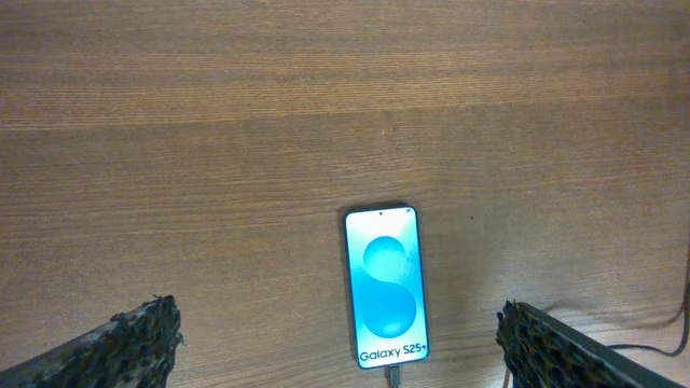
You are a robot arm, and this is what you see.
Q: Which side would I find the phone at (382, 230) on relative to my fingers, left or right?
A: Right
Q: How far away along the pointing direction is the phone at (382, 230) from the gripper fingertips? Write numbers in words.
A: Twenty-three centimetres
